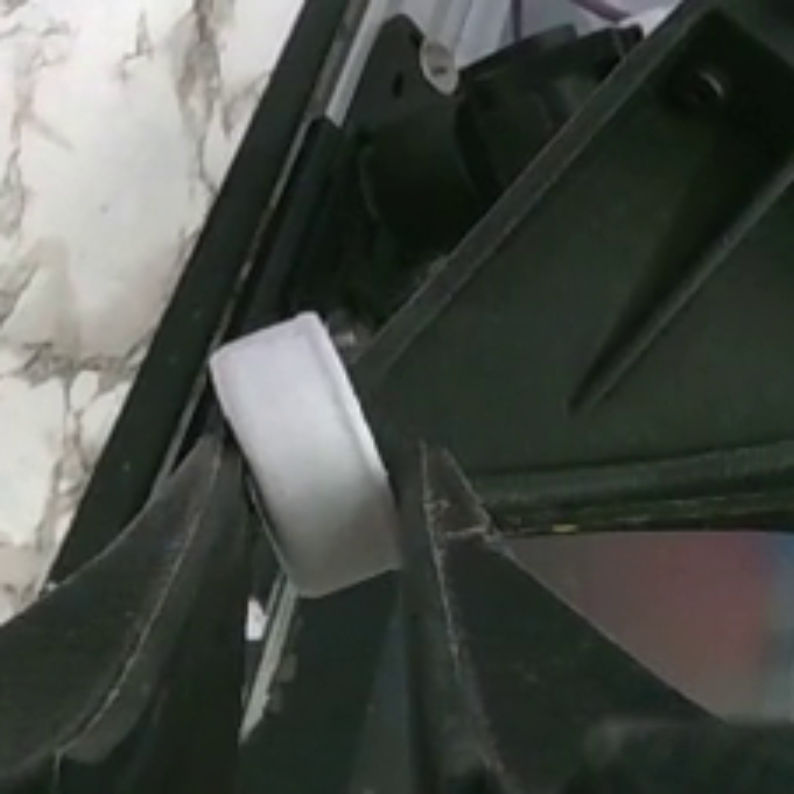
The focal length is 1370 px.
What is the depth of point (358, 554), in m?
0.150
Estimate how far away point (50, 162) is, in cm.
48.9
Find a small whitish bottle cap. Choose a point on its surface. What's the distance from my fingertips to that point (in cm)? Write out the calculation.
Where the fingertips would meet: at (325, 469), depth ≈ 14.9 cm
Small whitish bottle cap: at (309, 449), depth ≈ 14.6 cm
Ahead = object depth - fingertip depth = 14.6 - 14.9 = -0.3 cm
Right of the fingertips ≈ -0.2 cm
Down from the fingertips ≈ -0.2 cm
Total distance = sqrt(ahead^2 + right^2 + down^2) = sqrt((-0.3)^2 + (-0.2)^2 + (-0.2)^2) = 0.4 cm
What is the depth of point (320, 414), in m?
0.147
